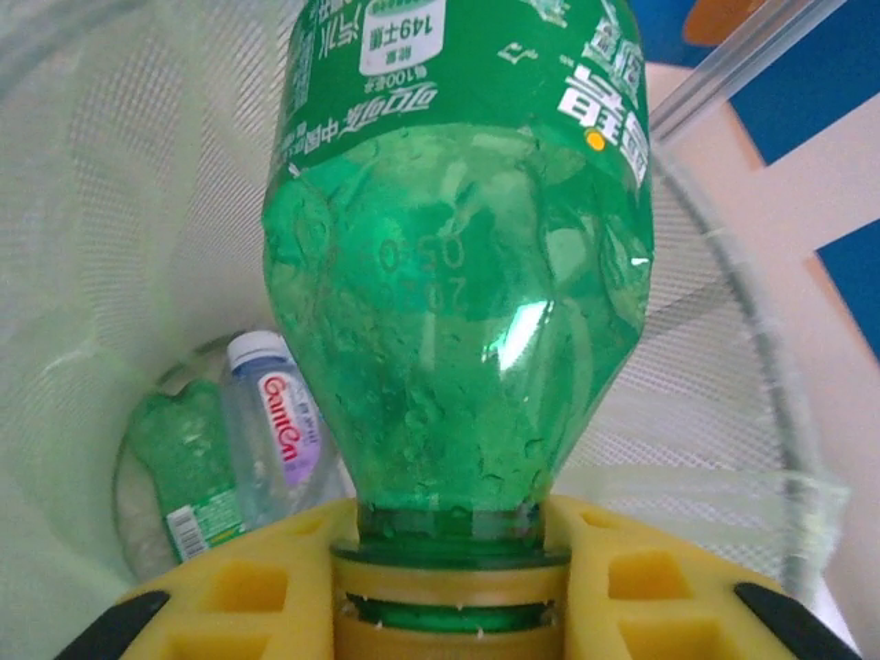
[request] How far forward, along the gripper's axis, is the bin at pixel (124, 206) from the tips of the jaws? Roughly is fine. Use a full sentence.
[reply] Along the gripper's pointing direction, the bin at pixel (124, 206) lies ahead of the fingertips by 0.11 metres.
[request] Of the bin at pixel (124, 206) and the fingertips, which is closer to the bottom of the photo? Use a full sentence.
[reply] The fingertips are closer to the bottom edge than the bin at pixel (124, 206).
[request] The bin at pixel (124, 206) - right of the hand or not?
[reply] No
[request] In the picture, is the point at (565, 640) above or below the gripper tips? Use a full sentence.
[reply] In the picture, the point at (565, 640) is below the gripper tips.
